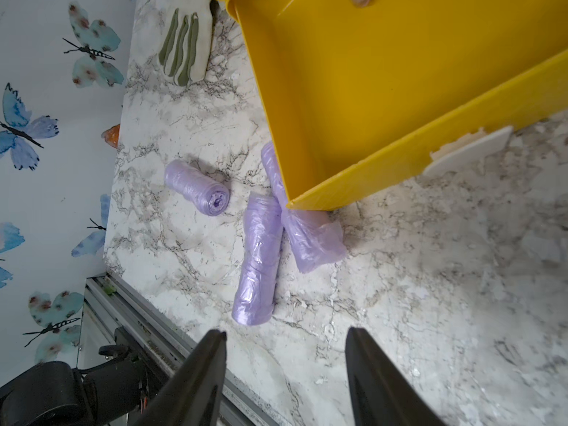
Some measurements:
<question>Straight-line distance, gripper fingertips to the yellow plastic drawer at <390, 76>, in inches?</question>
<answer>Close to 7.1in.</answer>
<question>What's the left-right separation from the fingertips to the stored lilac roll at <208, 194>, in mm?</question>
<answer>Looks like 77mm to the left.</answer>
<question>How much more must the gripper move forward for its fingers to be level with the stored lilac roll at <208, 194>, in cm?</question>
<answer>That'd be 17.4cm.</answer>
